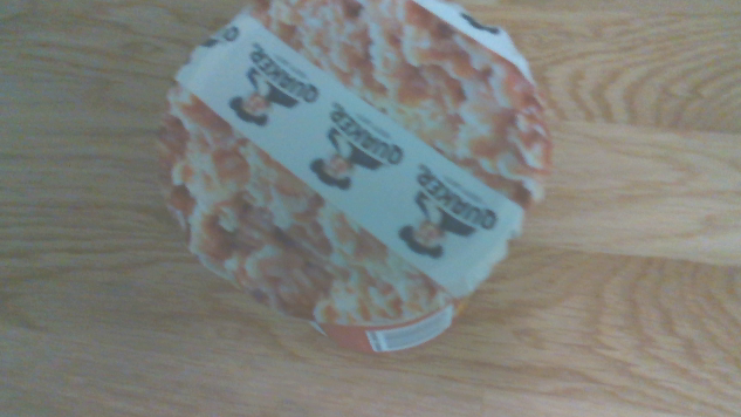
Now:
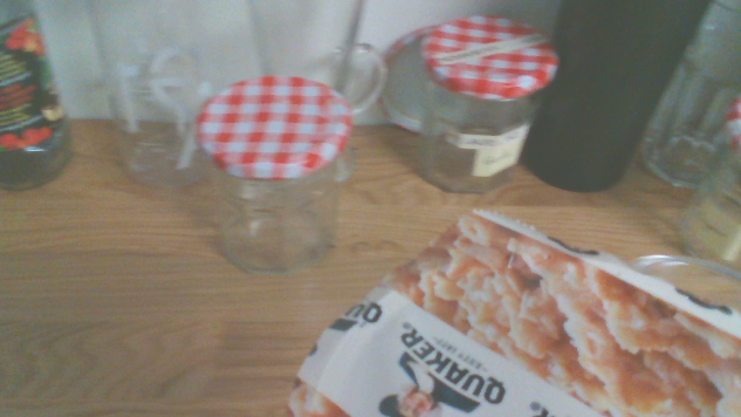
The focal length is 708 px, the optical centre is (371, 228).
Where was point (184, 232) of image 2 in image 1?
out of view
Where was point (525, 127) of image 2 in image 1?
out of view
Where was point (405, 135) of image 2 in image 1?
out of view
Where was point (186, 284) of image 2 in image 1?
out of view
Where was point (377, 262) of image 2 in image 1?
out of view
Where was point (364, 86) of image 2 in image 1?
out of view
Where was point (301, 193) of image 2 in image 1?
out of view
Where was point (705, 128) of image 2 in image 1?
out of view
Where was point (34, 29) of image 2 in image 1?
out of view
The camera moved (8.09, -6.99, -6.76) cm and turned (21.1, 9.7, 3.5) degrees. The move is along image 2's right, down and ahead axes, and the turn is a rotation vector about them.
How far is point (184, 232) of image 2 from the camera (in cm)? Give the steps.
In image 1: out of view, so can't triangulate
Depth ≈ 45.0 cm
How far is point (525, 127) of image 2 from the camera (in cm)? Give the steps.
In image 1: out of view, so can't triangulate
Depth ≈ 45.2 cm
